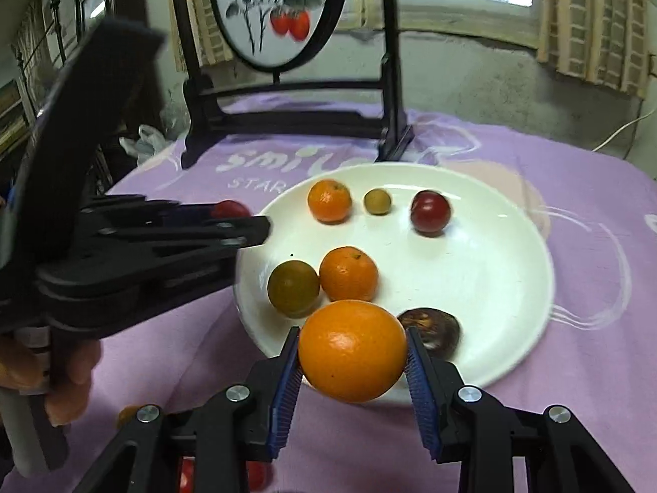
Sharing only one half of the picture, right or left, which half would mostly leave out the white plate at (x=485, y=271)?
left
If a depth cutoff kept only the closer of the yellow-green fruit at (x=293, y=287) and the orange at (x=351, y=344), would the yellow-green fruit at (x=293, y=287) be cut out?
yes
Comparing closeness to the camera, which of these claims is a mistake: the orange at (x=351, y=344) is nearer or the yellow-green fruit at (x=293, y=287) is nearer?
the yellow-green fruit is nearer
